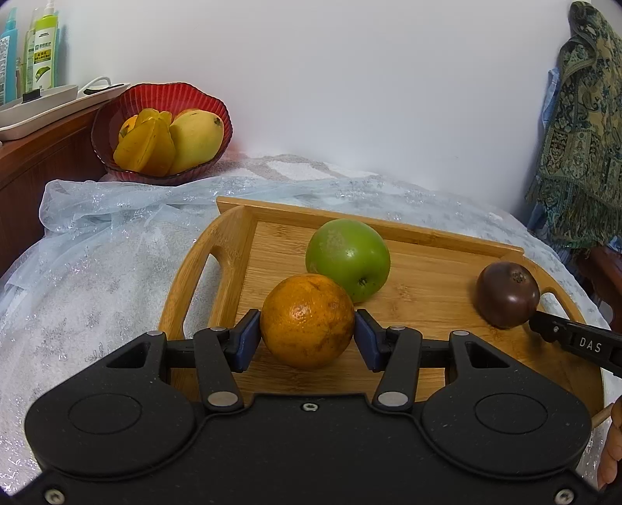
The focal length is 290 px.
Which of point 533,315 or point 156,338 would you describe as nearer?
point 156,338

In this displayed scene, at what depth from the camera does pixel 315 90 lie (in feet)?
1.605

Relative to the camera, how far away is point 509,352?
0.195 meters

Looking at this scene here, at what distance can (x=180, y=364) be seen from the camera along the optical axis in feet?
0.303

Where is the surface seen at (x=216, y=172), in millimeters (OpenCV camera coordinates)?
(-139, -108, 408)

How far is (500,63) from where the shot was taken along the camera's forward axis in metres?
0.436

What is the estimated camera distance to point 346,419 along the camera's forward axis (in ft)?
0.179

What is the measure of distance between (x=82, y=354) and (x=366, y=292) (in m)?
0.208

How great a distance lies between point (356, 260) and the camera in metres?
0.187

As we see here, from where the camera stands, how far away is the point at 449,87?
48.0 centimetres

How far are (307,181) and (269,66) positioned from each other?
0.252 m

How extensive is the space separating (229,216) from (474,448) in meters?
0.230

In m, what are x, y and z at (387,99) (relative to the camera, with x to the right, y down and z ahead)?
(0.151, -0.284, 0.501)

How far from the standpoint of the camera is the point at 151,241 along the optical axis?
0.240 meters

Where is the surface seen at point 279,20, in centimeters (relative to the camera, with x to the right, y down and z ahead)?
(-5.4, -40.2, 40.3)

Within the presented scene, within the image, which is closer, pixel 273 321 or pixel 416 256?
pixel 273 321

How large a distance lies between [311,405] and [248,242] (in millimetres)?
200

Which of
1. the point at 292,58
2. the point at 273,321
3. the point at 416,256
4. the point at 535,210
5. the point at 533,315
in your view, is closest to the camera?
the point at 273,321

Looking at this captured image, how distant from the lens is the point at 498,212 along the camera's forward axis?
0.572 m

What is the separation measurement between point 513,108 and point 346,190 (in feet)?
1.610

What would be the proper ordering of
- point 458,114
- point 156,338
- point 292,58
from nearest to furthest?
point 156,338, point 292,58, point 458,114

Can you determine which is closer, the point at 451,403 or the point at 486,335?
the point at 451,403

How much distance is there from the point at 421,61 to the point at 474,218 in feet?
1.049
